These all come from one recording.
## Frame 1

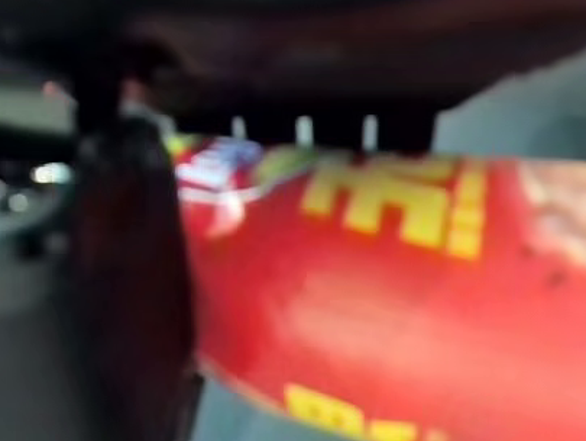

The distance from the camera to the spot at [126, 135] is 62 millimetres.
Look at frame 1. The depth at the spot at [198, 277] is 81 millimetres.
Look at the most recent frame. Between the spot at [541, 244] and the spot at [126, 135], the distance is 69 millimetres.
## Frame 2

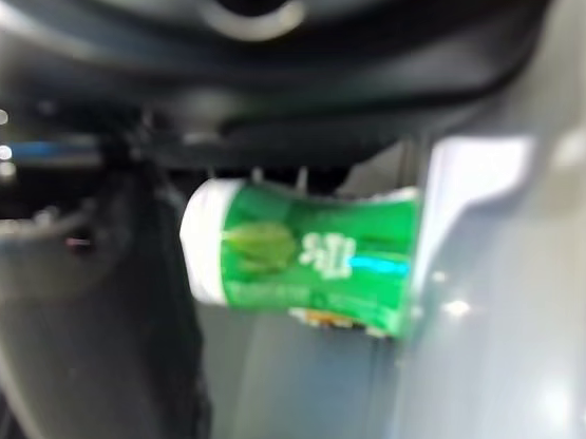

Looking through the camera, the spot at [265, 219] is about 80 millimetres away.
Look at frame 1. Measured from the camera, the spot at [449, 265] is 74 millimetres away.
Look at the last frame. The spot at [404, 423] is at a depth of 82 millimetres.
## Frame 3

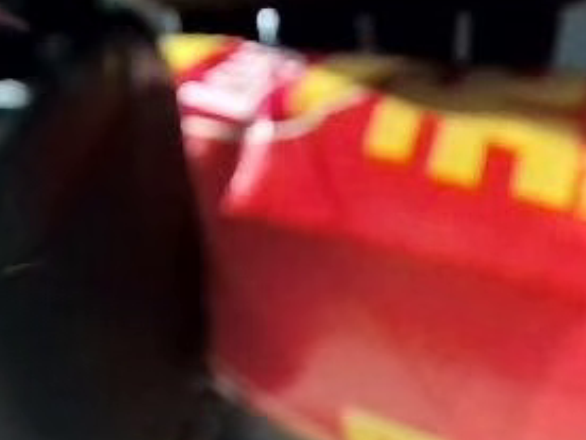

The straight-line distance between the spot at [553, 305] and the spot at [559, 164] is 18 millimetres.
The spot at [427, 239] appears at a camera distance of 80 millimetres.
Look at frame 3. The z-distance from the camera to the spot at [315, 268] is 84 millimetres.
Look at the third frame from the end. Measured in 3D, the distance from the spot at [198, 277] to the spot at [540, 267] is 60 millimetres.
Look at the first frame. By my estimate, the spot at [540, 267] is 71 millimetres from the camera.
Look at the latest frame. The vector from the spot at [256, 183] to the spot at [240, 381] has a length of 27 millimetres.
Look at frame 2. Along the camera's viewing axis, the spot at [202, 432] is 80 millimetres out.
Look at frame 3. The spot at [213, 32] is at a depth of 100 millimetres.
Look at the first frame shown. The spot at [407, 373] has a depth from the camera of 73 millimetres.
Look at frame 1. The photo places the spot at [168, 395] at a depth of 79 millimetres.
